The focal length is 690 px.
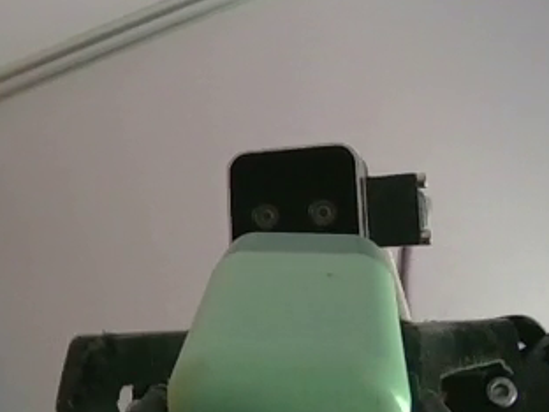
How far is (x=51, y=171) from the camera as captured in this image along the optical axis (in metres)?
0.839

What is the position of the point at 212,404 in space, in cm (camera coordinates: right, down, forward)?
(-0.7, 2.1, 7.4)

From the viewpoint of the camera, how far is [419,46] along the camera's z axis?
84.0cm

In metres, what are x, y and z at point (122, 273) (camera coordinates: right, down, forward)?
(-0.175, 0.077, 0.800)

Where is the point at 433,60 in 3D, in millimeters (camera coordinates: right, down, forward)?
(195, -178, 834)

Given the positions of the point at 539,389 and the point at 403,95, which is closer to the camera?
the point at 539,389

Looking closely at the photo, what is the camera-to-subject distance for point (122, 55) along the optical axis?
2.856 ft

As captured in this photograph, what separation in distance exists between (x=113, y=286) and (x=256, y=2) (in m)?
0.394

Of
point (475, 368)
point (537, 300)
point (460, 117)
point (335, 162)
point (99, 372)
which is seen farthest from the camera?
point (460, 117)

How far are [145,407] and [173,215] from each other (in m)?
0.735

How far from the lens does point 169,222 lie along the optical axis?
0.812 metres

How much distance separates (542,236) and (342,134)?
25.6cm

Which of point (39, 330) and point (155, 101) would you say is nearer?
point (39, 330)

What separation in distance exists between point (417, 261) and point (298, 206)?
22.86 inches

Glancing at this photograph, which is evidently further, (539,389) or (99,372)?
(539,389)

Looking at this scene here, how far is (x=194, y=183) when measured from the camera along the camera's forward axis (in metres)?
0.821

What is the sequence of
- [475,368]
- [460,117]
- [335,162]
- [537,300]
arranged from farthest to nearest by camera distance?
[460,117] > [537,300] > [335,162] > [475,368]

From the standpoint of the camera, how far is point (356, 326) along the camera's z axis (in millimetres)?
82

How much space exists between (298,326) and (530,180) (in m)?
0.763

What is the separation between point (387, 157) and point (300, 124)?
4.46 inches

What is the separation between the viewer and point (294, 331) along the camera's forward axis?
0.263 ft

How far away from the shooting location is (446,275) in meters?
0.765

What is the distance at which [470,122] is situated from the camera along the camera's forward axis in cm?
80.9
